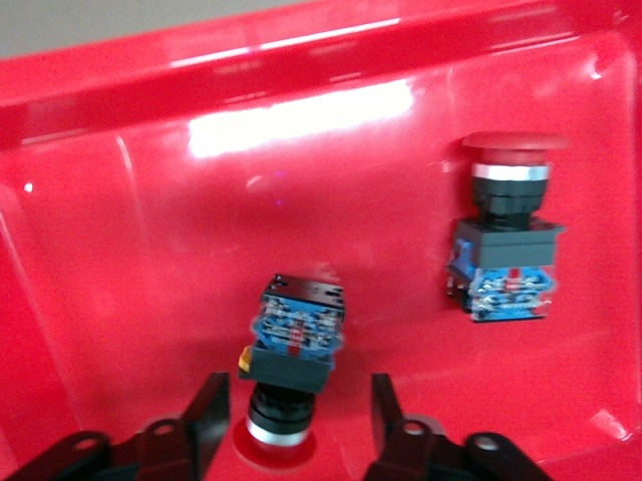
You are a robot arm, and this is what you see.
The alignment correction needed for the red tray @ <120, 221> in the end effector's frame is 0.078 meters to the left and 0.072 meters up.
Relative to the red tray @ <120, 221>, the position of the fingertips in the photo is lower.
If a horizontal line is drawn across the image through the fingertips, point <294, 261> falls above it.
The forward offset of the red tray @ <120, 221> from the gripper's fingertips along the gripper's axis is 0.011 meters.
